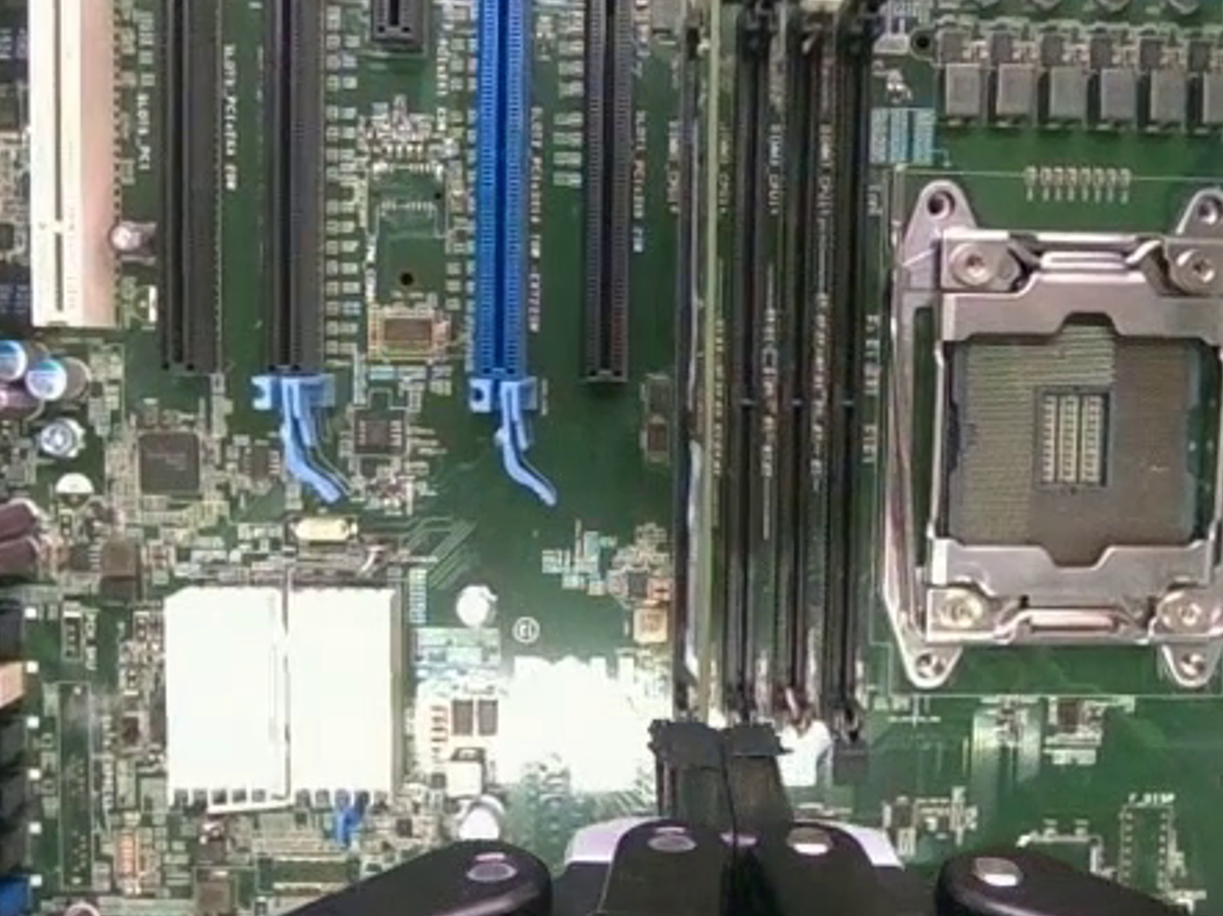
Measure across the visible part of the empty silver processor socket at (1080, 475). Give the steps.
Physical size: about 8.3 cm
Edges: (1080, 233), (1080, 643)
Size in pixels = 643 - 233 = 410 px
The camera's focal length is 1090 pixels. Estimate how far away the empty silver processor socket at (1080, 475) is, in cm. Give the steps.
Distance from the camera = focal length * physical size / size in pixels = 1090 * 8.3 / 410 = 22.1 cm
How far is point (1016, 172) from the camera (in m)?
0.220
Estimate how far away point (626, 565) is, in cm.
22.2
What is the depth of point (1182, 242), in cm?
21.9
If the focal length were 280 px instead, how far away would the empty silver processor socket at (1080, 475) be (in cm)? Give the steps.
Distance from the camera = focal length * physical size / size in pixels = 280 * 8.3 / 410 = 5.7 cm
